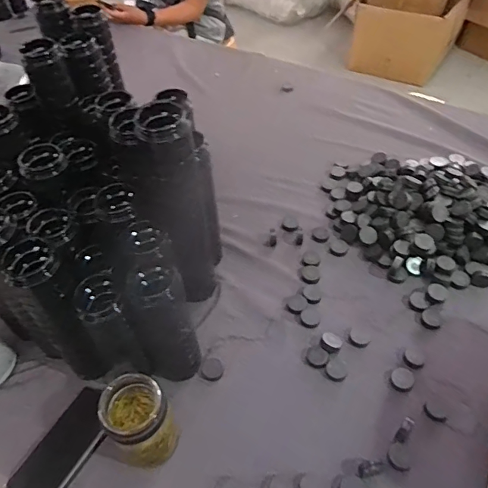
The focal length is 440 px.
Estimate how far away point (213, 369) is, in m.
0.669
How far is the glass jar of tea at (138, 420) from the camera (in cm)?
56.5
